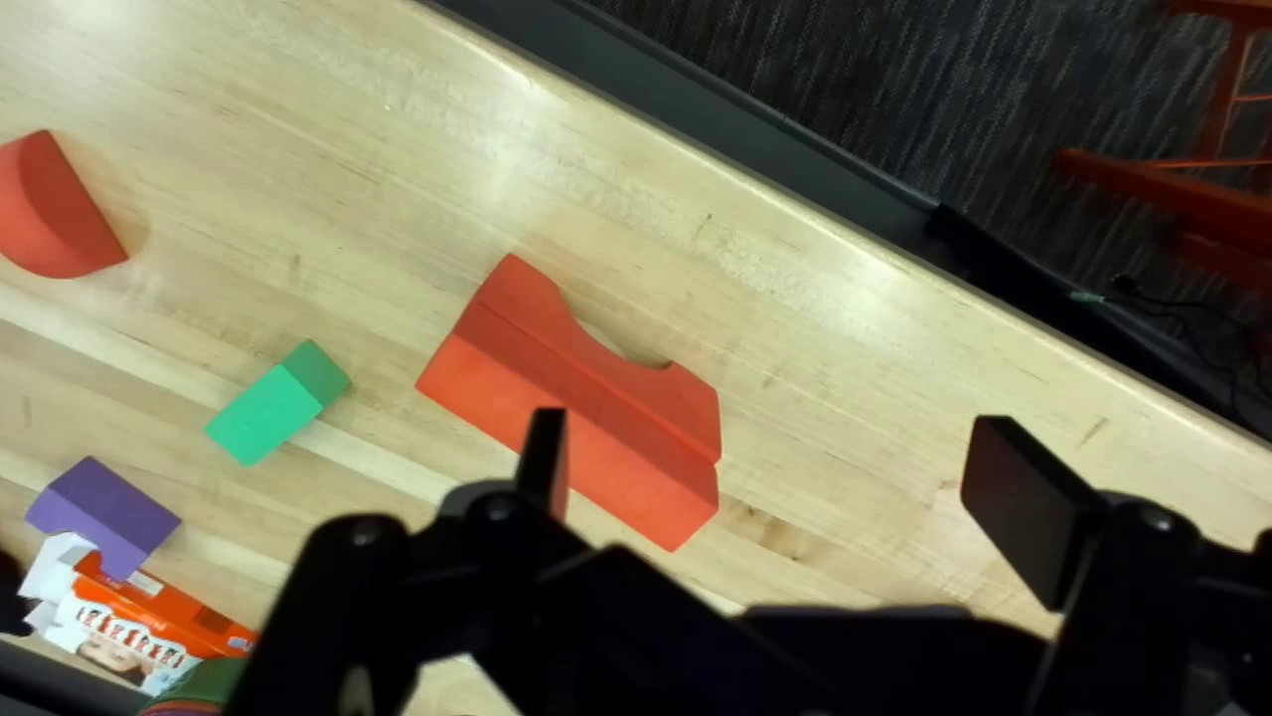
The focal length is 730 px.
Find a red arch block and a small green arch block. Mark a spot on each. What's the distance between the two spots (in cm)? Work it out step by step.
Red arch block: pixel (519, 361), depth ≈ 32.8 cm
Small green arch block: pixel (302, 384), depth ≈ 42.3 cm
Difference in the image plane ≈ 14.1 cm
Depth difference = 42.3 - 32.8 = 9.5 cm
Distance = √(difference in the image plane² + depth difference²) = √(14.1² + 9.5²) = 17.0 cm
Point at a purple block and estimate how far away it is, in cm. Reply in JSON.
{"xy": [90, 505], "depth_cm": 48.1}
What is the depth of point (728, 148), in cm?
133.1
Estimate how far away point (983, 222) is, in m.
1.36
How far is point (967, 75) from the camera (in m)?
1.24
